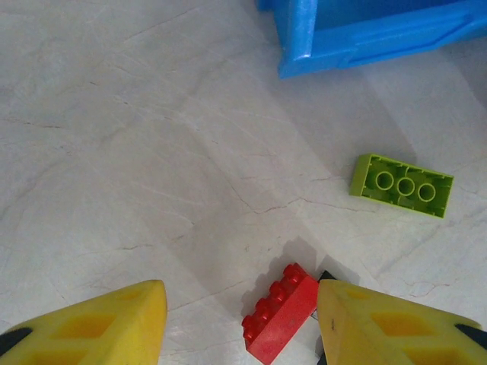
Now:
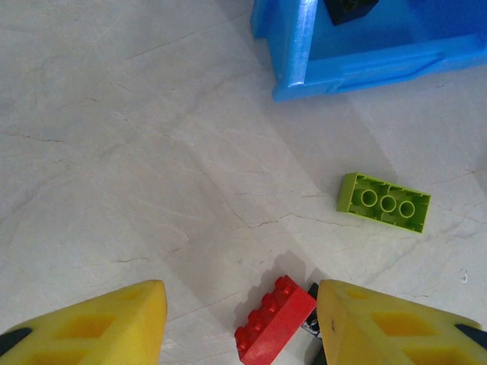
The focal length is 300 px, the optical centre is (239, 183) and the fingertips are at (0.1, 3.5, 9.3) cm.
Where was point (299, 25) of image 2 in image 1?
out of view
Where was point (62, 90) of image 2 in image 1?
[60, 74]
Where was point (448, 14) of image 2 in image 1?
out of view
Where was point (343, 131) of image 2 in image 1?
[357, 109]
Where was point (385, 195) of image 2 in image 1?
[403, 178]
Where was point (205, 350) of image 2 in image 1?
[212, 338]
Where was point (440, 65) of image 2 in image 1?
[467, 30]
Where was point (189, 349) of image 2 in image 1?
[196, 337]
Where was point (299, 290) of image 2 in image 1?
[308, 279]
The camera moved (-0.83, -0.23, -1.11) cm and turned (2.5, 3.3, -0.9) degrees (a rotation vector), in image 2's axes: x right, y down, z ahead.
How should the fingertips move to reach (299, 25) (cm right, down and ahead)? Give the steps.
Same point in image 1: out of view, so can't triangulate
Estimated depth ≈ 15.4 cm
Right of the camera = (x - centre x) × depth / focal length = (299 - 239) × 15.4 / 300 = 3.1 cm
Down from the camera = (y - centre y) × depth / focal length = (25 - 183) × 15.4 / 300 = -8.1 cm
From the fingertips = (right, down, depth) - fingertips = (3.1, -8.1, 15.4) - (0.1, 3.5, 9.3) = (3.0, -11.6, 6.1) cm
Between the fingers? no
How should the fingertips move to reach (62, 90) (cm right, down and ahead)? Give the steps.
Same point in image 1: (60, 74)
Lens distortion: small
With the camera's turn undone = (60, 74) rotated by (-2.5, -3.3, 0.9) degrees = (40, 82)
Disparity in x = 40 - 62 = -22 px
Pixels from centre = 40 - 239 = -199 px
Depth = (focal length × move right - pixels from centre × move ahead) / disparity = (300 × (-0.83) - (-199) × (-1.11)) / (-22) = (-249 - 220.89) / (-22) = -469.89 / (-22) = 21.4 cm
Right of the camera ≈ -12.8 cm
Down from the camera ≈ -6.7 cm
From the fingertips = (right, down, depth) - fingertips = (-12.8, -6.7, 21.4) - (0.1, 3.5, 9.3) = (-12.9, -10.2, 12.1) cm
Between the fingers? no
